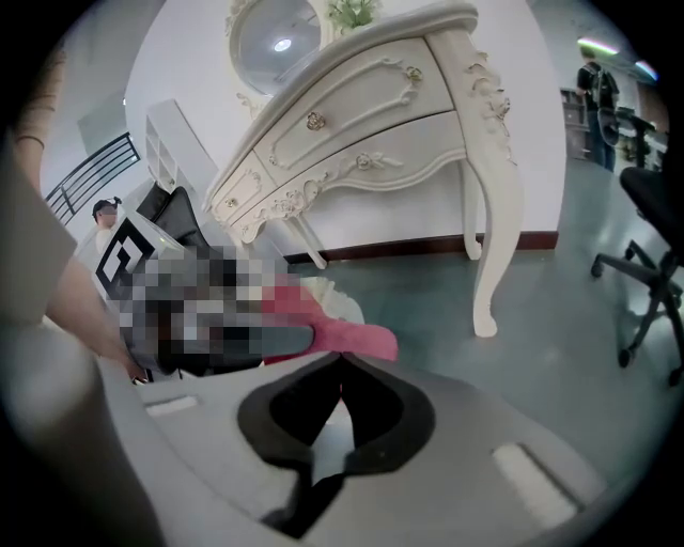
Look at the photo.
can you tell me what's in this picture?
a fisheye view past a gripper's dark jaws shows an ornate cream dressing table against a white wall, with something pink and a pixelated patch in front of it, and people and chairs in the background.

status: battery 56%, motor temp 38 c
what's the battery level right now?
56%

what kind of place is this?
an indoor, office-like room

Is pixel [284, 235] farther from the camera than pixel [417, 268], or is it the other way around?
pixel [284, 235]

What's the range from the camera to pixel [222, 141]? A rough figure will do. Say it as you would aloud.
thirty inches

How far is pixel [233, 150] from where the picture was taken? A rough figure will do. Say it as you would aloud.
twelve inches

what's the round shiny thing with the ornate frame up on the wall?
a mirror

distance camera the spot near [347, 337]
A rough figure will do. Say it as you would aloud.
six inches

